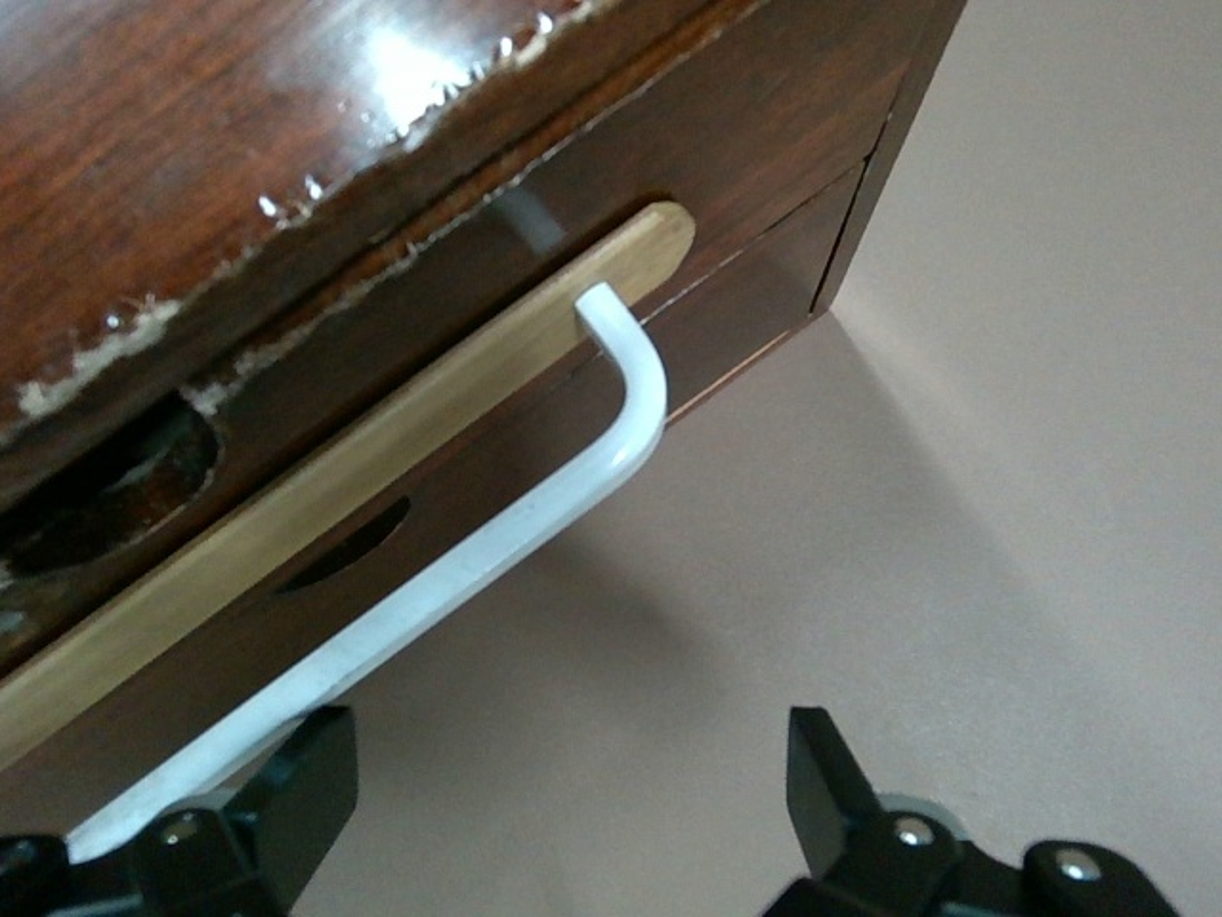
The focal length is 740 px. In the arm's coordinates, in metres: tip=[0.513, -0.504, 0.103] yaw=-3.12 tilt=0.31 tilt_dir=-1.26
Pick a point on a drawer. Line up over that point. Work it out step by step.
Drawer: pixel (365, 469)
Where the gripper would land: (619, 696)
Gap right in the image ≈ -0.033 m
Gap up in the image ≈ 0.057 m
Image right, in the arm's axes = (cos(yaw), sin(yaw)) = (cos(-3.12), sin(-3.12)) = (-1.000, -0.022)
Image up, in the arm's axes = (-sin(yaw), cos(yaw)) = (0.022, -1.000)
Move = gap right * image right + gap up * image up = -0.033 * (-1.000, -0.022) + 0.057 * (0.022, -1.000) = (0.034, -0.056) m
Target = tip + move = (0.513, -0.504) + (0.034, -0.056) = (0.547, -0.560) m
Distance to move = sqrt(0.034^2 + (-0.056)^2) = 0.066 m
Lined up before the move (within 0.02 m)? 0.066 >= 0.02, so no
